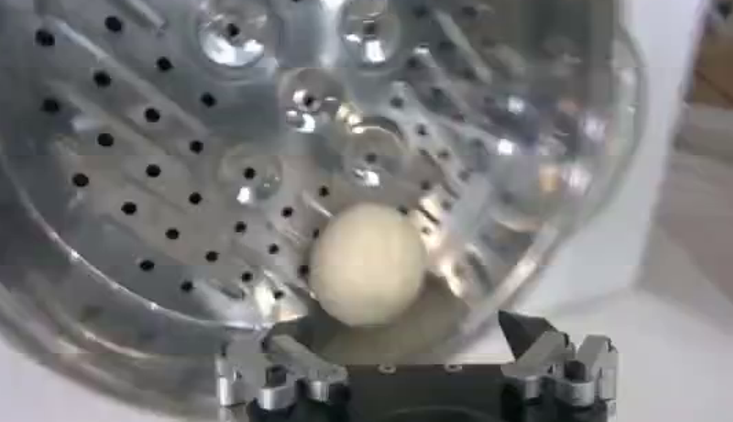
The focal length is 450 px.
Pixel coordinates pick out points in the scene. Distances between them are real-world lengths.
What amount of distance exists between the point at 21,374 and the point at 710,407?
2.189ft

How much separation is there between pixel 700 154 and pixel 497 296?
1287 mm

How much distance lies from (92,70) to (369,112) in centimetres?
13.6

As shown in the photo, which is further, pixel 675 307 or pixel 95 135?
pixel 675 307

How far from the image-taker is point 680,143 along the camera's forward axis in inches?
48.50

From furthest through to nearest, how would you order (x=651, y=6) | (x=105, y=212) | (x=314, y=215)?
(x=651, y=6), (x=314, y=215), (x=105, y=212)

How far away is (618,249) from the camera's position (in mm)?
639

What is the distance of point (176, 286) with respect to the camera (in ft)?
0.83

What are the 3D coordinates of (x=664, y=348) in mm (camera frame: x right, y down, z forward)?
(385, 177, 552)

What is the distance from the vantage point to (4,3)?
0.18m

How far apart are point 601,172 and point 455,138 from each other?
1.215 feet

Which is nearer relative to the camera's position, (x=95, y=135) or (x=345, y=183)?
(x=95, y=135)

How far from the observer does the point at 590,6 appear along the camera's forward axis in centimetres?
22.3

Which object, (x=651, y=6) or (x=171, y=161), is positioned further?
(x=651, y=6)

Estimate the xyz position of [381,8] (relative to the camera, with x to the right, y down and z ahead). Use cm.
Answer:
(0.8, -10.9, 24.4)

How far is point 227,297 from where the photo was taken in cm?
26.7

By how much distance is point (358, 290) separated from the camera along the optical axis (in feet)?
0.84

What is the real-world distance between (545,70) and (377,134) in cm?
10.7

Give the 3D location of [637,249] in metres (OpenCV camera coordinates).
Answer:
(0.412, 0.059, 0.658)

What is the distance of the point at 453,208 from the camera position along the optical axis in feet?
0.98

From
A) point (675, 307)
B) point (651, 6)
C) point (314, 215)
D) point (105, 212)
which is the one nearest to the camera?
point (105, 212)

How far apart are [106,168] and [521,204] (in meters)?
0.23

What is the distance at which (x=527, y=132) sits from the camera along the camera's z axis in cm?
27.5
